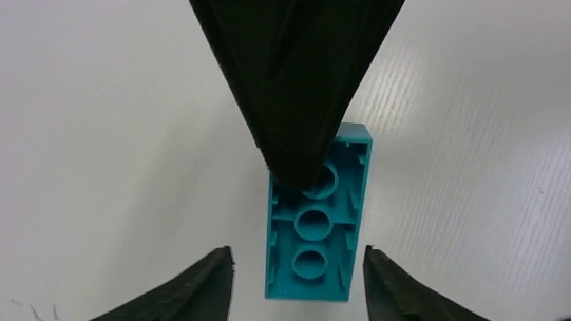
(1) If the hand keeps moving straight where it points, how far until the fingertips are level with the cyan lego brick? Tell me briefly.
Solution: Approximately 1.0 cm.
(2) What is the lateral distance, with direction, from the gripper tips to the cyan lego brick? Tell me briefly.
Solution: 0.7 cm right, more or less.
